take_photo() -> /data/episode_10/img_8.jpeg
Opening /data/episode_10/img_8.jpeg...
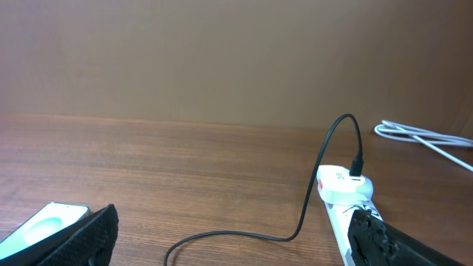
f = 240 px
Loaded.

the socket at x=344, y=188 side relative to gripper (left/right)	right
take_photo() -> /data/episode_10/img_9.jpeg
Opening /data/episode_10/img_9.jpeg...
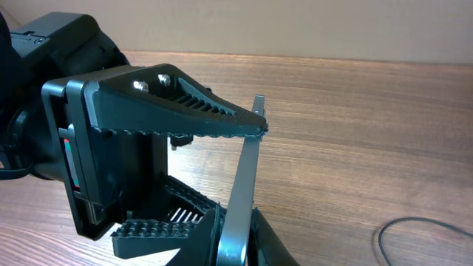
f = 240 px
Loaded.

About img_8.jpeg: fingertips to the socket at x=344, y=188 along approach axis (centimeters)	20
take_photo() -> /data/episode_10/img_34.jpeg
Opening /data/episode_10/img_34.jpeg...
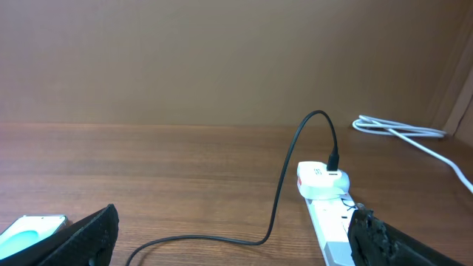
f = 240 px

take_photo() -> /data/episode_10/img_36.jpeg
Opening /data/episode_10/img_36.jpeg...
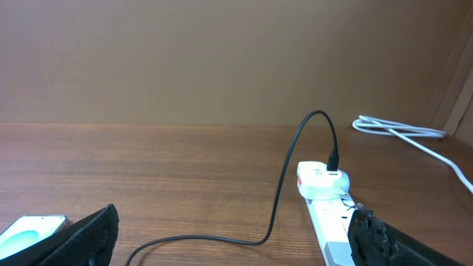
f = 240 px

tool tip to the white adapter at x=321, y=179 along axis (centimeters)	21
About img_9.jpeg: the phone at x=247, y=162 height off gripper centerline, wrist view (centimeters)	2 up
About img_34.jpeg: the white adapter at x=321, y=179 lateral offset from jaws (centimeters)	12 right
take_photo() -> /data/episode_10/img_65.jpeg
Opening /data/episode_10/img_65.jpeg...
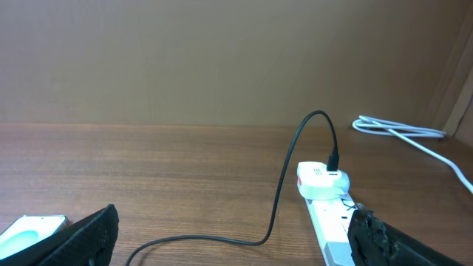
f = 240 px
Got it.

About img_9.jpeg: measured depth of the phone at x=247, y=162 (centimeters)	10
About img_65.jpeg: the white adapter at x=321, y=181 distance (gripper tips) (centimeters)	28
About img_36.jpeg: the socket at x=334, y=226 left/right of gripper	right
